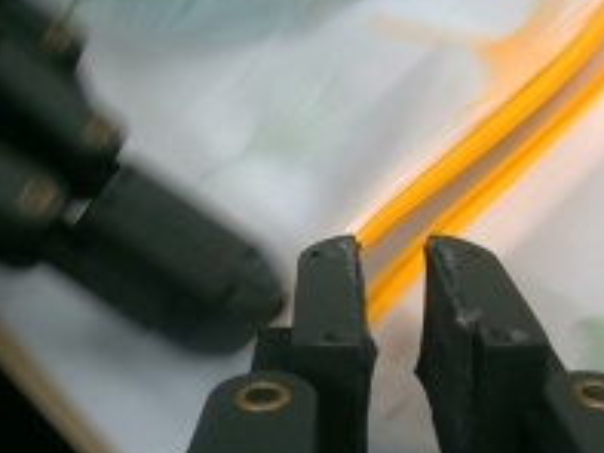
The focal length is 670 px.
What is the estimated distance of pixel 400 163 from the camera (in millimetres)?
162

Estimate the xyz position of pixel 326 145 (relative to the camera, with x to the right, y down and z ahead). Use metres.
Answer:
(0.007, -0.020, 0.170)

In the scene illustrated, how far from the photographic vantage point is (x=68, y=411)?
0.15m

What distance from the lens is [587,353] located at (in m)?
0.13

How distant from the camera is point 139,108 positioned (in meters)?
0.19

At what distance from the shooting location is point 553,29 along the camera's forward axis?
0.17 meters

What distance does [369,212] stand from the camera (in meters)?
0.16

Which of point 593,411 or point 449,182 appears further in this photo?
point 449,182

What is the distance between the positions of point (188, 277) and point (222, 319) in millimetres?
10

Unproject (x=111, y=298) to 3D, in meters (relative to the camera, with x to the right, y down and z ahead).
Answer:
(-0.035, 0.014, 0.128)

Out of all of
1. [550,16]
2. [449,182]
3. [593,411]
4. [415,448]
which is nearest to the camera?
[593,411]

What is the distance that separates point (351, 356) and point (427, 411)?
60mm

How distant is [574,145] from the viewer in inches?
6.08

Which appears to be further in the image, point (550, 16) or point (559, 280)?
point (550, 16)

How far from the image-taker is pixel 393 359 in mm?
131

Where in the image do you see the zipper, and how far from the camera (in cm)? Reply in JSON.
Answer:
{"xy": [519, 102], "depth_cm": 16.4}

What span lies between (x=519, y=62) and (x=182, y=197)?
0.314ft
